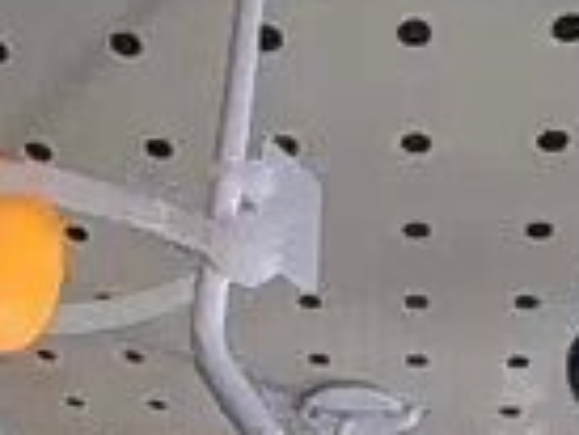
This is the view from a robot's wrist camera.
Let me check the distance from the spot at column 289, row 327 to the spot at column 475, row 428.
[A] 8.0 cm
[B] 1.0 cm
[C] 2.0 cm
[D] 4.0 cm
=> A
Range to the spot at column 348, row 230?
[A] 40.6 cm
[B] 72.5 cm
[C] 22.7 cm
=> C
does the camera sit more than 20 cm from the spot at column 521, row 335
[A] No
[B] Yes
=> B
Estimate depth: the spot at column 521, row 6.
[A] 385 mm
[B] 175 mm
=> B
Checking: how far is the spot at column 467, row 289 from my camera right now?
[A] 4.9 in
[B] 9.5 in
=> B
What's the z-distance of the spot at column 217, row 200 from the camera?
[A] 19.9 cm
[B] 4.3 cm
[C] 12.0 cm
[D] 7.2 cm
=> C
